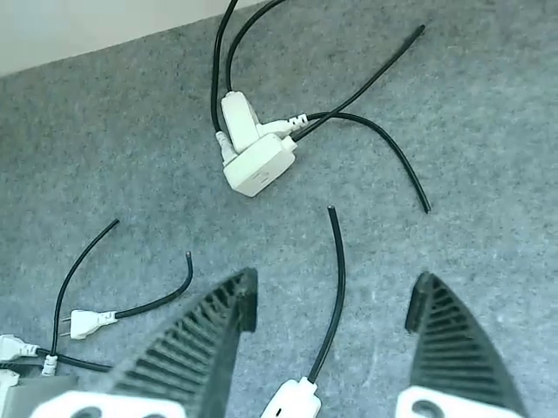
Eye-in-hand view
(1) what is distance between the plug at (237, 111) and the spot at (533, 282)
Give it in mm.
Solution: 227 millimeters
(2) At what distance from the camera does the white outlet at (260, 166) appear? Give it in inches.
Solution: 11.3 inches
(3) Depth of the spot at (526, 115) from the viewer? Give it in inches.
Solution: 10.3 inches
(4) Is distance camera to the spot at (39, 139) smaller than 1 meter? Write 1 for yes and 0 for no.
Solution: 1
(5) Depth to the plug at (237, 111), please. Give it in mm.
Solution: 288 millimeters
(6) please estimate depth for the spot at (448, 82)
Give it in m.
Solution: 0.280 meters
